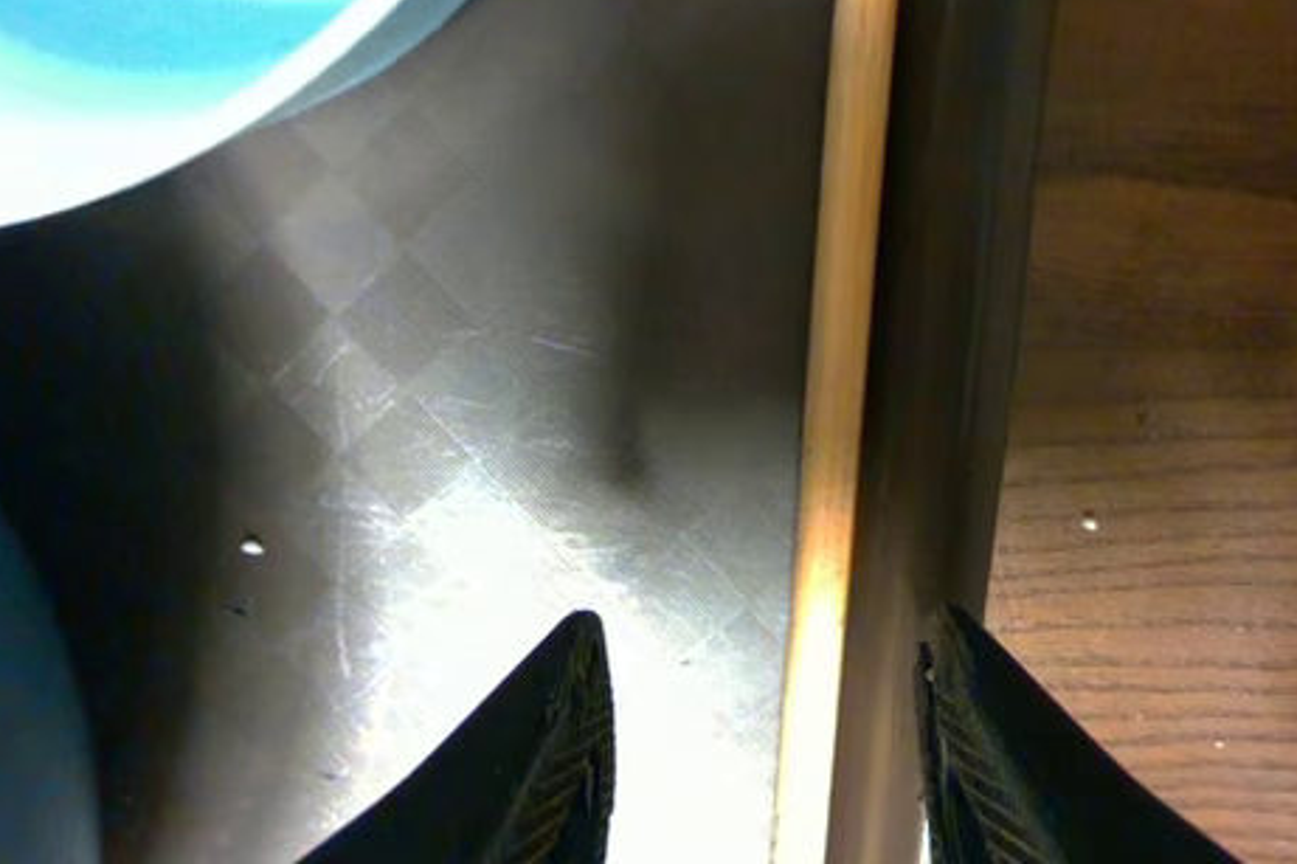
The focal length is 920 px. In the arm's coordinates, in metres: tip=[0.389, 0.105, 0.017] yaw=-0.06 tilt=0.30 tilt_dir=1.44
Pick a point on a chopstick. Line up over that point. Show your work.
Chopstick: pixel (828, 274)
Spot straight below the gripper: (743, 592)
Error right in the picture: about 0.009 m
Error up in the picture: about 0.043 m
Picture right, in the arm's axes = (cos(yaw), sin(yaw)) = (cos(-0.06), sin(-0.06)) = (0.998, -0.060)
Picture up, in the arm's axes = (-sin(yaw), cos(yaw)) = (0.060, 0.998)
Move = error right * picture right + error up * picture up = 0.009 * (0.998, -0.060) + 0.043 * (0.060, 0.998) = (0.012, 0.042) m
Target = tip + move = (0.389, 0.105) + (0.012, 0.042) = (0.401, 0.147) m
Length of the move = sqrt(0.012^2 + 0.042^2) = 0.044 m
Lined up to begin with (within 0.02 m)? 0.044 >= 0.02, so no
